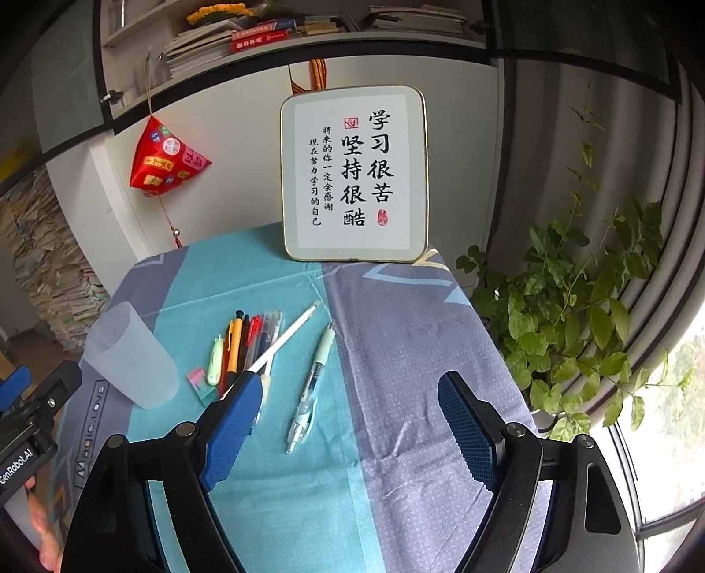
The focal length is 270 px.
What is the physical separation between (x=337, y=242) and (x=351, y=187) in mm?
74

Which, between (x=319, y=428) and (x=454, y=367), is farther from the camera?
(x=454, y=367)

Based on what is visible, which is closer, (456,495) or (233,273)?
(456,495)

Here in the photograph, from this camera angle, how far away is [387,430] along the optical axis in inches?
7.74

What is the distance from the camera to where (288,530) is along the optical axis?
14.1cm

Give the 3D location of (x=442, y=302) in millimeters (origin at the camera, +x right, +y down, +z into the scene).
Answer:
(101, 2, 288)

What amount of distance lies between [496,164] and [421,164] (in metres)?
0.523

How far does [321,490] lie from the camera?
16.5 cm

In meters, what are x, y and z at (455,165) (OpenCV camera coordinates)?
(0.283, -0.364, 0.629)

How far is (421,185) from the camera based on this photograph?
0.999 feet

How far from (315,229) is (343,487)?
0.298 metres

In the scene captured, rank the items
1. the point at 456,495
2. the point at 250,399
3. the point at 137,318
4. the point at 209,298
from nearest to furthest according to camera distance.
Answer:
the point at 250,399 < the point at 456,495 < the point at 137,318 < the point at 209,298

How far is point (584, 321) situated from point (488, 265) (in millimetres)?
548

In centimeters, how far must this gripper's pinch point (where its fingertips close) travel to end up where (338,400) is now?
10.5

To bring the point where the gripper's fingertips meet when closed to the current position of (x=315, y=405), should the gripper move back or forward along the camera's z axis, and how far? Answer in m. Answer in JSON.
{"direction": "forward", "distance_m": 0.089}

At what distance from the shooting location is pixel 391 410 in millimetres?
209

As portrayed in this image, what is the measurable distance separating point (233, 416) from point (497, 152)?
0.828 m

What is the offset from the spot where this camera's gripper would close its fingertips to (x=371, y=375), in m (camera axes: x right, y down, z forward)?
(0.018, 0.030, 0.107)

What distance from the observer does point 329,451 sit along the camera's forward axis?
18.8cm

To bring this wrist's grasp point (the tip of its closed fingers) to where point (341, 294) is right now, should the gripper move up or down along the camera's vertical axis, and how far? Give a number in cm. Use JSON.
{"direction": "up", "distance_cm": 4.4}

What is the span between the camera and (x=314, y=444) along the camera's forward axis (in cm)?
19.4

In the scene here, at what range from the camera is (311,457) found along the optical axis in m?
0.185

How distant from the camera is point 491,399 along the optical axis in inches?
7.90

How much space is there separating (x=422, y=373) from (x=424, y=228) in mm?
181

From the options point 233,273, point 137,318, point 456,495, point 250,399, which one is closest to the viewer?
point 250,399

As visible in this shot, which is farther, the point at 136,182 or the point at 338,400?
the point at 136,182

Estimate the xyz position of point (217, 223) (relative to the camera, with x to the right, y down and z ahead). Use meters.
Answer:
(-0.359, -0.208, 0.649)
